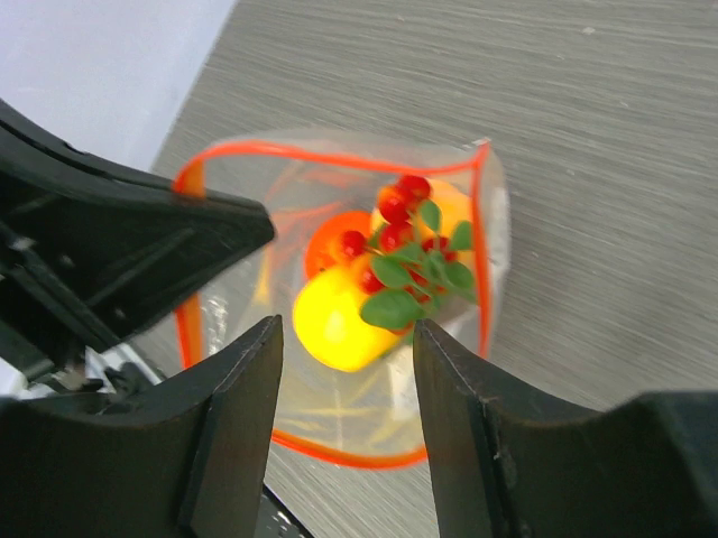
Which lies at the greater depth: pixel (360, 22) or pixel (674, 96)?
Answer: pixel (360, 22)
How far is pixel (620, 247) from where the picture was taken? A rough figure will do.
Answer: ~0.31 m
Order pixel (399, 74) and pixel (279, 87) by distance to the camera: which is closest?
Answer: pixel (399, 74)
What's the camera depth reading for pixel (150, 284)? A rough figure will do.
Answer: ~0.18 m
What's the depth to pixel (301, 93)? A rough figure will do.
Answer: ~0.50 m
